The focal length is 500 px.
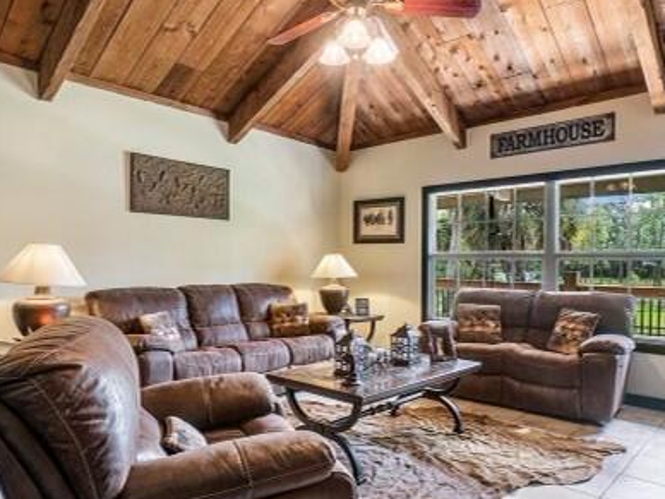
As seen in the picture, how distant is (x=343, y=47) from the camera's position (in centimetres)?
308

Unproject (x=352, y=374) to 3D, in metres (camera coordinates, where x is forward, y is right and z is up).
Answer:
(2.84, 0.11, -0.72)

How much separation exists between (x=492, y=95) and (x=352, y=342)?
3.14 meters

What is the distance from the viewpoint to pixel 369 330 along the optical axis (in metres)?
5.77

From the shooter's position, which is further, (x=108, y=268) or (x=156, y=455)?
(x=108, y=268)

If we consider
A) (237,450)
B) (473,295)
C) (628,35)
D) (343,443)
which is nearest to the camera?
(237,450)

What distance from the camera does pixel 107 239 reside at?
4.40 meters

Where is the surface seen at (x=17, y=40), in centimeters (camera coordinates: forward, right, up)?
(377, -233, 153)

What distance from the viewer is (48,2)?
352 cm

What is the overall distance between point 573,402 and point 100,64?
180 inches

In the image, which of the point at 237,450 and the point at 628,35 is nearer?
the point at 237,450

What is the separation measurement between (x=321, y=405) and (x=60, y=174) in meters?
2.87

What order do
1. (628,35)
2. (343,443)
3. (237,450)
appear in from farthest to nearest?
(628,35) > (343,443) > (237,450)

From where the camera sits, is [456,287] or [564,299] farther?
[456,287]

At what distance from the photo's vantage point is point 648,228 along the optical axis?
438 cm

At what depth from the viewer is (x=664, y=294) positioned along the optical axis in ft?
14.1

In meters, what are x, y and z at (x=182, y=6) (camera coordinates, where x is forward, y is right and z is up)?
(3.87, -1.13, 1.81)

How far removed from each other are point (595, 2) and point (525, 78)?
3.12 ft

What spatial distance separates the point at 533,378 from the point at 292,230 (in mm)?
3146

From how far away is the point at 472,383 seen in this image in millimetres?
4213

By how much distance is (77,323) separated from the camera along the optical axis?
1669mm

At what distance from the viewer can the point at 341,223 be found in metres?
6.52

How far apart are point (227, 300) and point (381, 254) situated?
2.10m
